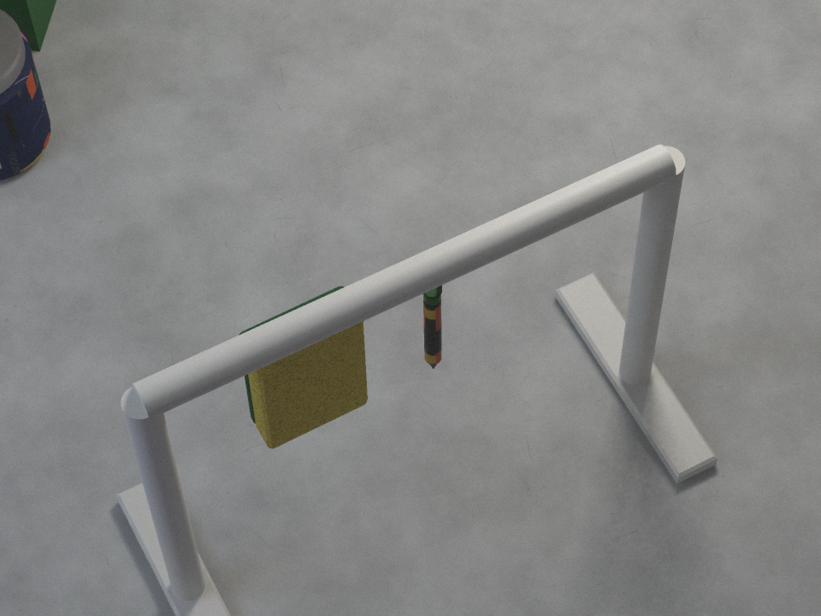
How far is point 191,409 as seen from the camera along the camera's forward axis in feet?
4.80

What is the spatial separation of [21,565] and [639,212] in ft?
1.59

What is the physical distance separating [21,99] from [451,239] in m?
0.42

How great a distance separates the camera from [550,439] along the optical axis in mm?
1447

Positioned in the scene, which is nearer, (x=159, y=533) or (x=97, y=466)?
(x=159, y=533)

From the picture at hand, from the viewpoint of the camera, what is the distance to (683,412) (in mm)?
1442

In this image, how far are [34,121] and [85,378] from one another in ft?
0.62

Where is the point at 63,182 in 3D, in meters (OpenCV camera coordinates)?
(-0.245, -0.088, 1.555)

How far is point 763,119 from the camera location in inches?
61.93

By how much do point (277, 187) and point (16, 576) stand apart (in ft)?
1.09

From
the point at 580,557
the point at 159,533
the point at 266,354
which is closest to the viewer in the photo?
the point at 266,354

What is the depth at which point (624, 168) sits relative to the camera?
4.037ft

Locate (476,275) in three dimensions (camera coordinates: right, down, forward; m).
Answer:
(0.045, -0.022, 1.511)

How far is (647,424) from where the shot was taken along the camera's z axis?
1438 millimetres

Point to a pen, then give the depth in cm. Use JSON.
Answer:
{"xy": [432, 327], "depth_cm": 126.2}

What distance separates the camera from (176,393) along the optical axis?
116.7 cm

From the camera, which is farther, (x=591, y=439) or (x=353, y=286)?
(x=591, y=439)

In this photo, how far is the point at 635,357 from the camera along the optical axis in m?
1.42
